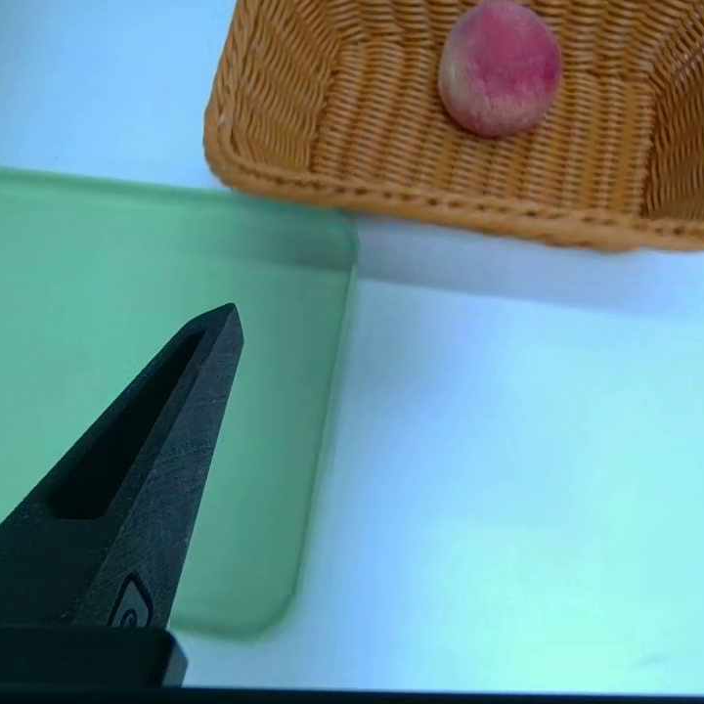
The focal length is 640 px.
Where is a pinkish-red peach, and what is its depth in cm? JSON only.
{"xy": [501, 66], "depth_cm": 37.4}
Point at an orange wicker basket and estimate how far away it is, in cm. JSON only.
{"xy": [330, 133], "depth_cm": 43.0}
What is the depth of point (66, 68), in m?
0.461
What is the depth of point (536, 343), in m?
0.399
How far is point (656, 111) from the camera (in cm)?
42.5
